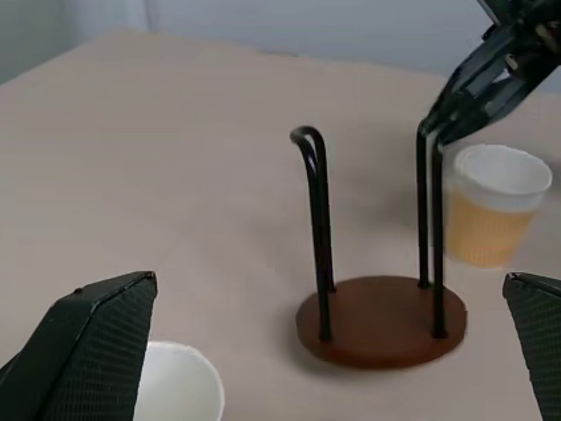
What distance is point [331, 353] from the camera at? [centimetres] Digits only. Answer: 30.0
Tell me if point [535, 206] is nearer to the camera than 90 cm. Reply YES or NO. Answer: YES
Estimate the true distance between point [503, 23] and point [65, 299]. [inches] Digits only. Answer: 11.3
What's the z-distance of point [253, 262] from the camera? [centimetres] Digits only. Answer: 40.7
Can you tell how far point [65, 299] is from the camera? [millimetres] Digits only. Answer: 78
